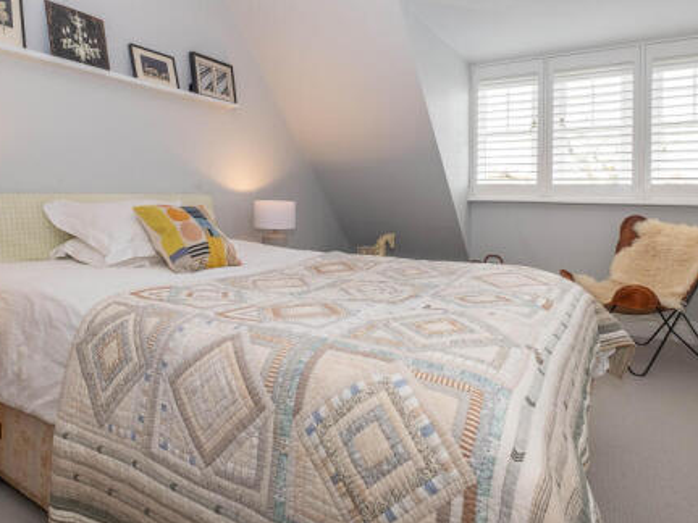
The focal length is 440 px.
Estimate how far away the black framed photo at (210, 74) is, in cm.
317.8
